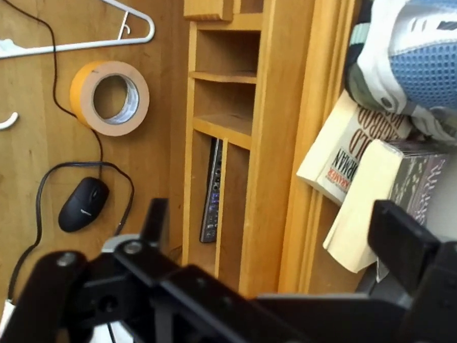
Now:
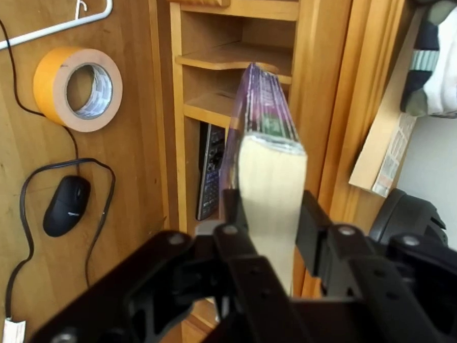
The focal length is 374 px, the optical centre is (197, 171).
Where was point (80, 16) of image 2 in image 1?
[122, 37]
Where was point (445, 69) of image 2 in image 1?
[376, 40]
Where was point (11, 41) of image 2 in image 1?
[57, 47]
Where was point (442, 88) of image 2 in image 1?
[375, 61]
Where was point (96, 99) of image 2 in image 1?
[125, 110]
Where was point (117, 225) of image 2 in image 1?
hidden
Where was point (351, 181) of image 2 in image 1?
[300, 171]
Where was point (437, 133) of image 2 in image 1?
out of view
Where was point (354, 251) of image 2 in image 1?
on the gripper
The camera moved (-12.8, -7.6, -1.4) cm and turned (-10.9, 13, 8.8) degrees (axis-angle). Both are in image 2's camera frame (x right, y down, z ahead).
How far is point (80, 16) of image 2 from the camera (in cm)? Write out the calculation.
In image 1: (122, 37)
Lens distortion: small
Without the rotation = (122, 37) rotated by (10.9, -13, -8.8) degrees = (-15, -43)
Parallax in x = -15 - 80 = -95 px
Pixels from centre = -15 - 197 = -212 px
Depth = (focal length * move right - pixels from centre * move ahead) / parallax = (374 * (-12.8) - (-212) * (-1.4)) / (-95) = (-4787.2 - 296.8) / (-95) = -5084 / (-95) = 53.5 cm
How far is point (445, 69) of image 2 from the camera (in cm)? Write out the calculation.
In image 1: (376, 40)
Lens distortion: small
Without the rotation = (376, 40) rotated by (10.9, -13, -8.8) degrees = (265, -54)
Parallax in x = 265 - 445 = -180 px
Pixels from centre = 265 - 197 = 68 px
Depth = (focal length * move right - pixels from centre * move ahead) / parallax = (374 * (-12.8) - 68 * (-1.4)) / (-180) = (-4787.2 - (-95.2)) / (-180) = -4692 / (-180) = 26.1 cm
